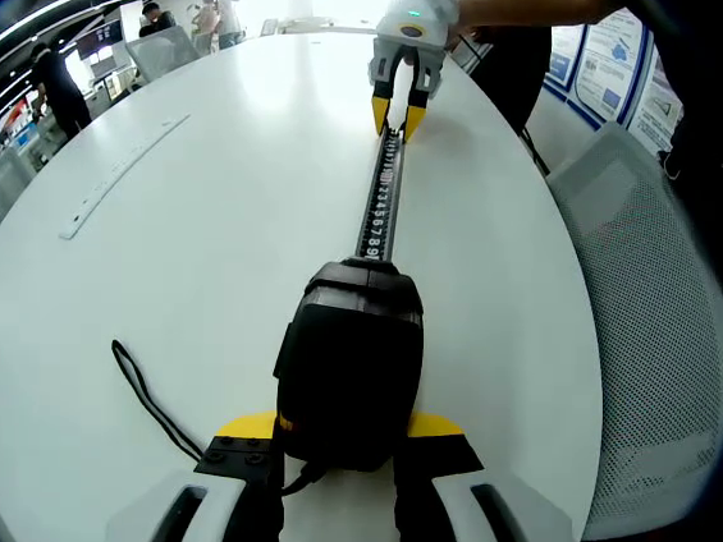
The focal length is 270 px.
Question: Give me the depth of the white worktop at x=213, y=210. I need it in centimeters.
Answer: around 21.1cm

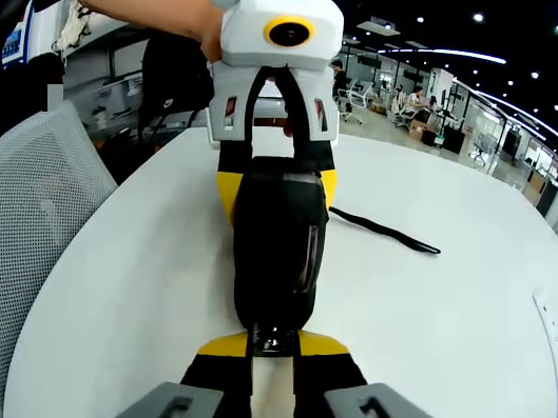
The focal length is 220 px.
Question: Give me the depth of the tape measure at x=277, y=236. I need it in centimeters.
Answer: around 9.7cm

